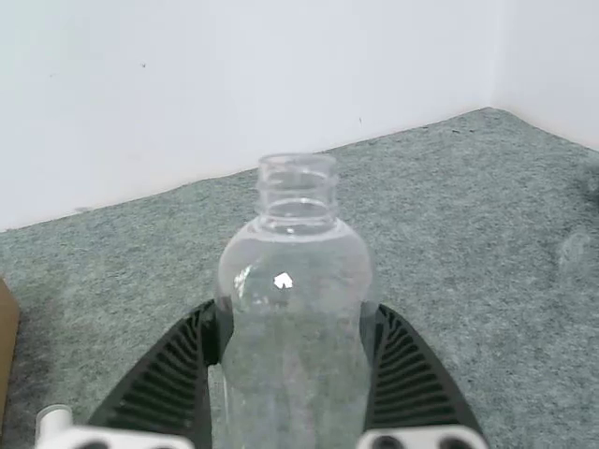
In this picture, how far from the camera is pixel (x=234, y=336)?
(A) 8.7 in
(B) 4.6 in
B
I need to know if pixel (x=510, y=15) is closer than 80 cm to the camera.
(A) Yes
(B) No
A
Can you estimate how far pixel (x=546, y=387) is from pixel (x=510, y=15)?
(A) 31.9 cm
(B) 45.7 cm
B
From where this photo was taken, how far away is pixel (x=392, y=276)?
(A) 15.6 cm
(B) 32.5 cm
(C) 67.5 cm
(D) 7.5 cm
B
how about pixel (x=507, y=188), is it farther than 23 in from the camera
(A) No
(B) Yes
A
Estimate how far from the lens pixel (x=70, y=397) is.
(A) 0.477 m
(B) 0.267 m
B
